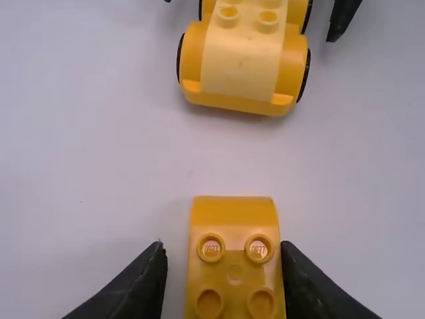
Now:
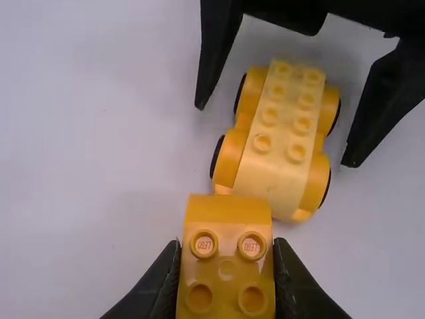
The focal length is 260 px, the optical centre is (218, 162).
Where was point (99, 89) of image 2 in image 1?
[59, 12]
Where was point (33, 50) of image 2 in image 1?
out of view
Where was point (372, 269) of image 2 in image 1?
[365, 146]
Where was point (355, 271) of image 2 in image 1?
[348, 149]
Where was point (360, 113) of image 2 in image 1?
out of view
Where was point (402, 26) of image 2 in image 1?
out of view
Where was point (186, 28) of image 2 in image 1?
out of view
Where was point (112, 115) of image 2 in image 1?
[75, 34]
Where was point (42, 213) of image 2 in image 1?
[3, 128]
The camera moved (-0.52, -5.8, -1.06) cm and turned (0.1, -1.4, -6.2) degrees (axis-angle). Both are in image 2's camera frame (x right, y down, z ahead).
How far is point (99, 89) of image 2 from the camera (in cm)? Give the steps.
Match in image 1: (59, 12)
Lens distortion: small
With the camera's turn undone = (59, 12) rotated by (-0.1, 1.4, 6.2) degrees = (84, -1)
Parallax in y = -1 − 89 = -90 px
Pixels from centre = -1 − 162 = -163 px
Depth = (focal length × move down − pixels from centre × move ahead) ÷ parallax = (260 × (-5.8) − (-163) × (-1.06)) ÷ (-90) = (-1508 − 172.78) ÷ (-90) = -1680.78 ÷ (-90) = 18.7 cm
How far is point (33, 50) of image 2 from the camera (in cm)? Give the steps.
Match in image 1: out of view, so can't triangulate
Depth ≈ 19.8 cm
